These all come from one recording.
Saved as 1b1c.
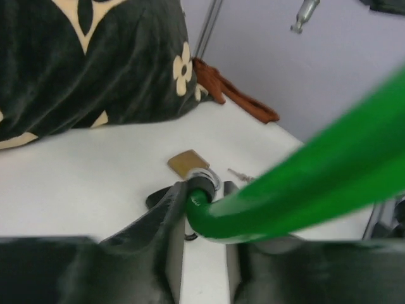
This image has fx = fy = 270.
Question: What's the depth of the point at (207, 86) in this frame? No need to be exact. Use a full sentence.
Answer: Seen from the camera, the point at (207, 86) lies at a depth of 0.75 m.

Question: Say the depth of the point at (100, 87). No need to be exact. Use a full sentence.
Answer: The point at (100, 87) has a depth from the camera of 0.46 m.

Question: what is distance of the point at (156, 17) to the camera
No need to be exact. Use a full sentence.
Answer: The point at (156, 17) has a depth from the camera of 0.50 m.

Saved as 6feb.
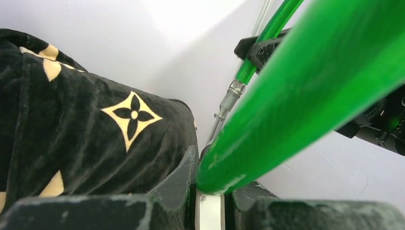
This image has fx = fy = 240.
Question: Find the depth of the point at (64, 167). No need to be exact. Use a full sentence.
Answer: The estimated depth of the point at (64, 167) from the camera is 0.45 m.

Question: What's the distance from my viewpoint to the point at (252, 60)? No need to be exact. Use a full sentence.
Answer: From the lens, the point at (252, 60) is about 0.18 m away.

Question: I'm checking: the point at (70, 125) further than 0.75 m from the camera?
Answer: no

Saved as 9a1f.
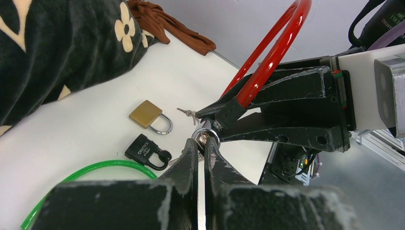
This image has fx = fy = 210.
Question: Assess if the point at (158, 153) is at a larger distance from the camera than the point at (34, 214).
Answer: yes

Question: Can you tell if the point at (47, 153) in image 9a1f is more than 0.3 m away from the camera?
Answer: yes

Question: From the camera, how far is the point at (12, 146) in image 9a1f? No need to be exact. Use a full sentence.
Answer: From where the picture was taken, the point at (12, 146) in image 9a1f is about 0.38 m away.

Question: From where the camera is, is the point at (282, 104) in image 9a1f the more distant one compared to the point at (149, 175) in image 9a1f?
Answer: no

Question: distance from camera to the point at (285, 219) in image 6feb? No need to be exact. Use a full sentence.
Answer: The range from the camera to the point at (285, 219) in image 6feb is 0.03 m.

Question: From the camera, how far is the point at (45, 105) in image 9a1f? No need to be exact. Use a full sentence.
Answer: The distance between the camera and the point at (45, 105) in image 9a1f comes out to 0.44 m.

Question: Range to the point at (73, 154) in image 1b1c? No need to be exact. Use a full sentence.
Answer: The depth at the point at (73, 154) in image 1b1c is 0.45 m.

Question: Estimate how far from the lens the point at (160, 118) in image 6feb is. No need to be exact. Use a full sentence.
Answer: The camera is separated from the point at (160, 118) in image 6feb by 0.64 m.

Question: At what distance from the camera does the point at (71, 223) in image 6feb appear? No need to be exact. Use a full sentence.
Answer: The z-distance from the camera to the point at (71, 223) in image 6feb is 0.03 m.

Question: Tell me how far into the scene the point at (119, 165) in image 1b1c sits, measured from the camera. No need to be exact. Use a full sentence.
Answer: Seen from the camera, the point at (119, 165) in image 1b1c lies at a depth of 0.46 m.

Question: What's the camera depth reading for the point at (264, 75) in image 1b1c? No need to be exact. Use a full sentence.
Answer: The point at (264, 75) in image 1b1c appears at a camera distance of 0.87 m.

